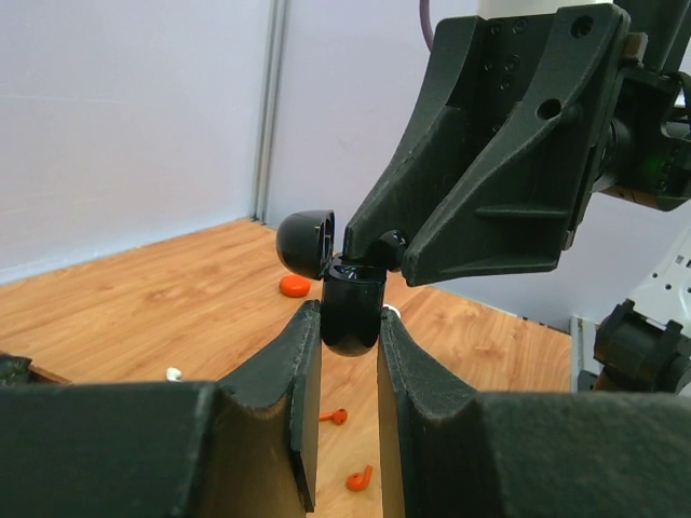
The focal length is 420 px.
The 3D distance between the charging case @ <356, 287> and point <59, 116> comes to 64.0cm.
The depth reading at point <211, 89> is 79.8cm.
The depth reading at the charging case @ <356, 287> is 13.1cm.
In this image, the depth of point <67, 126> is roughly 59.0cm.
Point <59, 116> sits 57.8cm from the camera.
